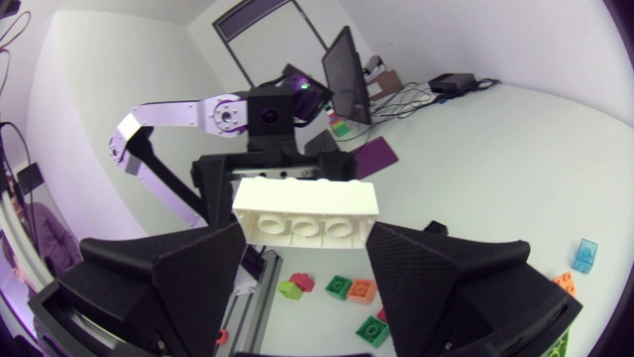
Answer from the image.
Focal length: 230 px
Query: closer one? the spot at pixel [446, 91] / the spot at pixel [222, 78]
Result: spot at pixel [446, 91]
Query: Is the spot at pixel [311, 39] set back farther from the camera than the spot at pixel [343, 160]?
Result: yes
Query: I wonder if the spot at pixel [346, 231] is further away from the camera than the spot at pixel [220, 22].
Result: no
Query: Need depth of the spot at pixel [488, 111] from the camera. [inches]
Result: 19.3
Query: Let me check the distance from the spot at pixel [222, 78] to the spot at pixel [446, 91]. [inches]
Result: 98.1
